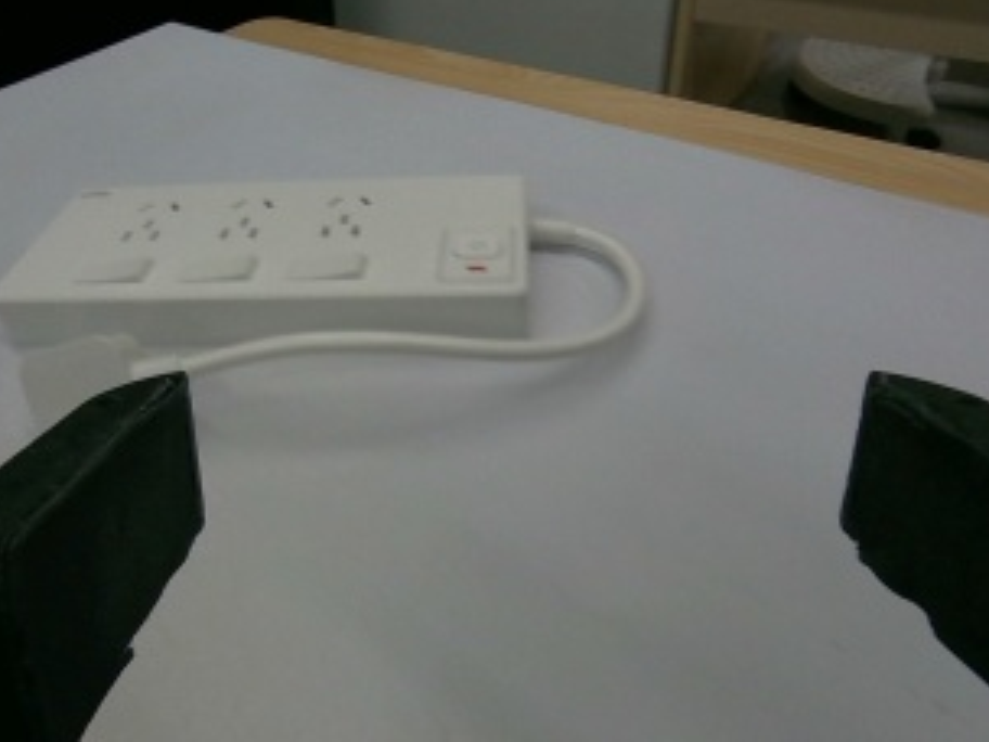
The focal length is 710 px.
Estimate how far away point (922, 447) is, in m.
0.080
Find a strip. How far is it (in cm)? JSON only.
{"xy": [271, 255], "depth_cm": 28.1}
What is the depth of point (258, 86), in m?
0.479
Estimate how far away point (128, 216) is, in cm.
31.3
